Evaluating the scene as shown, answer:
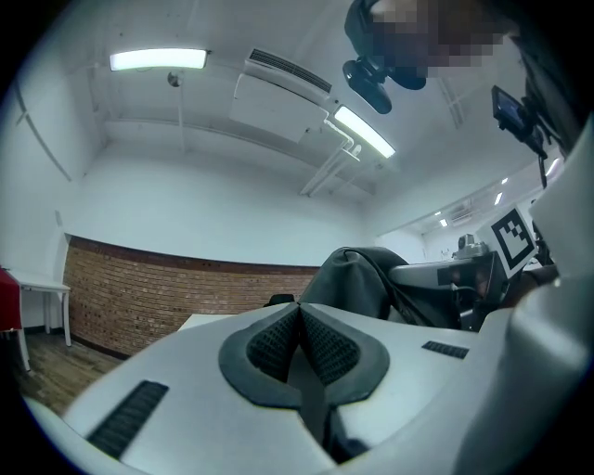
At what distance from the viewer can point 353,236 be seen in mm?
3043

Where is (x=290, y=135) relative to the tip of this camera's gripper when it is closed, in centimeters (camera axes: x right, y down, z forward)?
(-8.8, -127.1, 138.1)

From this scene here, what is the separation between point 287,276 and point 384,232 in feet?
7.956

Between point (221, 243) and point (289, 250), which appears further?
point (289, 250)

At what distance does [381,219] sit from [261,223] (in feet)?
8.938

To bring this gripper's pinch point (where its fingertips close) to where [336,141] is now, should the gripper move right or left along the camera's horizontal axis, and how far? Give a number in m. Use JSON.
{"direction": "right", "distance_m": 0.648}

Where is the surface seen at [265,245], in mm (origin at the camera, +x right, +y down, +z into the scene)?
(-444, 137, 1993)

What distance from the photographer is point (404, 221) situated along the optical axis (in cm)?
252.6

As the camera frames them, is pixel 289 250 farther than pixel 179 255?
Yes

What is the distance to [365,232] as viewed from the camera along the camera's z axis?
3378 mm

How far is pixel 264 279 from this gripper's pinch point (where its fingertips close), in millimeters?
1984

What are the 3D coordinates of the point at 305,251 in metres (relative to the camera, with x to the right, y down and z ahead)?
(0.151, 0.264, 2.293)

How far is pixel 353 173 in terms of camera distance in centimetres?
265.4

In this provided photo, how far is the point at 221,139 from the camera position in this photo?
1.745m

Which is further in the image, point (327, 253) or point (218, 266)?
point (327, 253)

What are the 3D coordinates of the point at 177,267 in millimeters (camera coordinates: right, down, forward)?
(-1500, 402, 1437)

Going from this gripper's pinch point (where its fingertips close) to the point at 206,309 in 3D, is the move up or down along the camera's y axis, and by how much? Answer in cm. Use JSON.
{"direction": "down", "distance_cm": 86.7}

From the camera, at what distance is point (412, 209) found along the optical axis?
235.3 centimetres

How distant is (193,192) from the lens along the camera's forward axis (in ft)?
5.488

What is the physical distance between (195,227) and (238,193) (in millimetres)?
817

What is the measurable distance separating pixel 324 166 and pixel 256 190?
1.139m

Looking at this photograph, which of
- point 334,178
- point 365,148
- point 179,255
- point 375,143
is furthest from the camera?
point 334,178

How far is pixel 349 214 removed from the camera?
321.3 centimetres

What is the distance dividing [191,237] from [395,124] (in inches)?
137.48

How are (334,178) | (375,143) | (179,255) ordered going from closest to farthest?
1. (179,255)
2. (375,143)
3. (334,178)

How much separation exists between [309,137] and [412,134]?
6.200ft

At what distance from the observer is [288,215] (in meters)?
2.341
